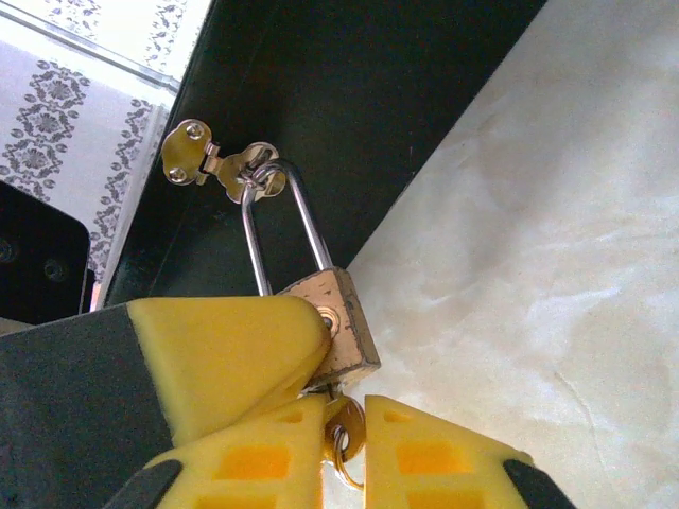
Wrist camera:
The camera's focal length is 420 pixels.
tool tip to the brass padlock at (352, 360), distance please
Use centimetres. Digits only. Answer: 1.3
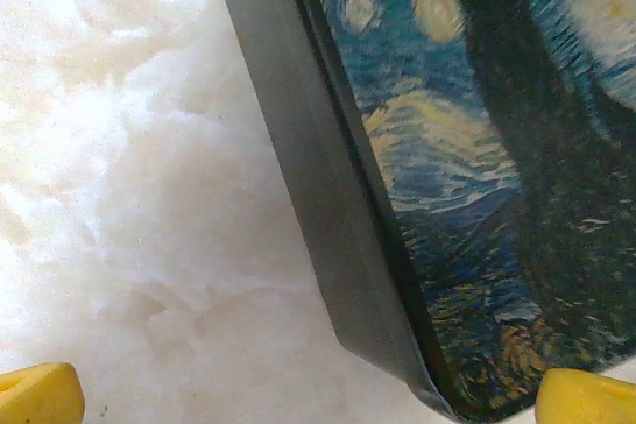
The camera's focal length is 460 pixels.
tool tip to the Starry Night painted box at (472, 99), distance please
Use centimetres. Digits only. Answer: 7.8
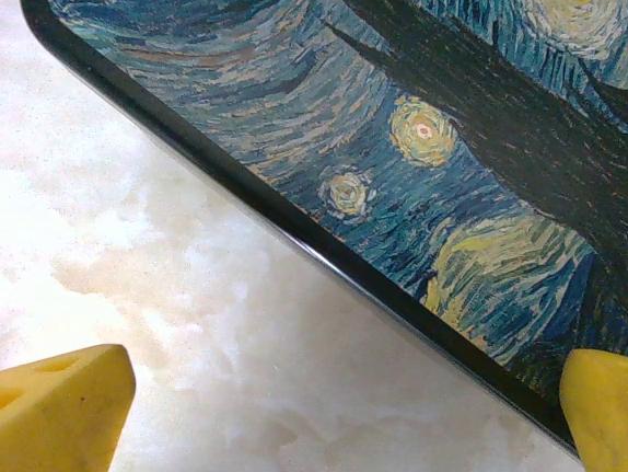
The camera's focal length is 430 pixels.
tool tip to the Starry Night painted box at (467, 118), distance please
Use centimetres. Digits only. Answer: 6.1
